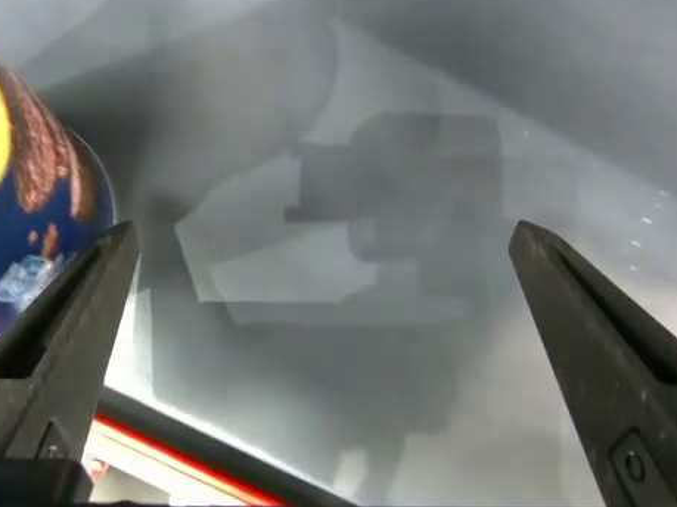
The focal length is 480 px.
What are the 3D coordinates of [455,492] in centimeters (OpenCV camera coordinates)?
(3.5, 7.3, 15.1)

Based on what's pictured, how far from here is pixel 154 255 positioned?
0.142 metres

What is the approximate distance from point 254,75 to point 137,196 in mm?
56

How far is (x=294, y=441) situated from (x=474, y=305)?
71 mm

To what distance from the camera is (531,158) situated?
177 mm

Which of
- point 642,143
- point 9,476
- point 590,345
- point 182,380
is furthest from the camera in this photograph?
point 642,143

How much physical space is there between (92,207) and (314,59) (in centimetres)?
9.0

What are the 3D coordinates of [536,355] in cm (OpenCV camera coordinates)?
(6.3, 3.3, 16.4)

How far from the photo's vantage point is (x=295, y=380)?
145mm

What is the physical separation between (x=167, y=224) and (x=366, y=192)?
0.065m

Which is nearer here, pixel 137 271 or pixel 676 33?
pixel 137 271

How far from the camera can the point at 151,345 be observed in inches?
5.42

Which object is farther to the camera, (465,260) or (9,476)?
(465,260)

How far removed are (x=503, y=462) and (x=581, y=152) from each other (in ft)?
0.358

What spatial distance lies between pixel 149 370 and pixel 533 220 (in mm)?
134

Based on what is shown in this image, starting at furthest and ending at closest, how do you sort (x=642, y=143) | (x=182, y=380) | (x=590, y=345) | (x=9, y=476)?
1. (x=642, y=143)
2. (x=182, y=380)
3. (x=590, y=345)
4. (x=9, y=476)

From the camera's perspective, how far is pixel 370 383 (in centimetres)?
15.0

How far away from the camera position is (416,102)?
170 mm

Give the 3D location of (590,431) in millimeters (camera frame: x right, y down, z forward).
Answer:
(46, 33, 95)

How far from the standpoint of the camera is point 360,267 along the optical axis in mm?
156

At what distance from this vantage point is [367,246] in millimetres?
158

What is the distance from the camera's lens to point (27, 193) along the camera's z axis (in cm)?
8.5

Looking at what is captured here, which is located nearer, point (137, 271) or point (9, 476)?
point (9, 476)
